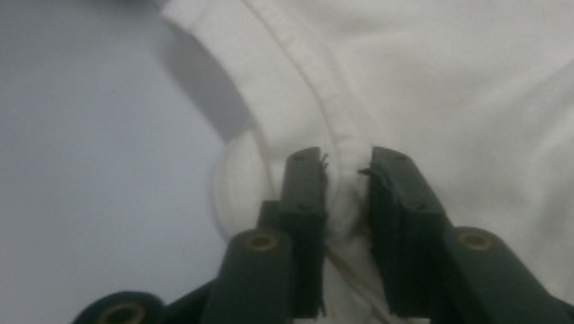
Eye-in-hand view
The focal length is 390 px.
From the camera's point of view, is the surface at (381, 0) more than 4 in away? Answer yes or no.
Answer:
yes
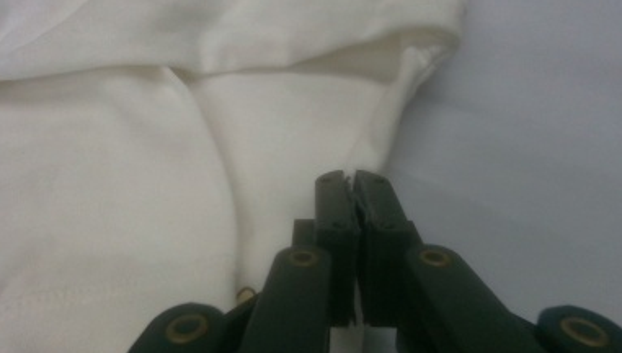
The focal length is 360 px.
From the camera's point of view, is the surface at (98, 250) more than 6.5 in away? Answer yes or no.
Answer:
no
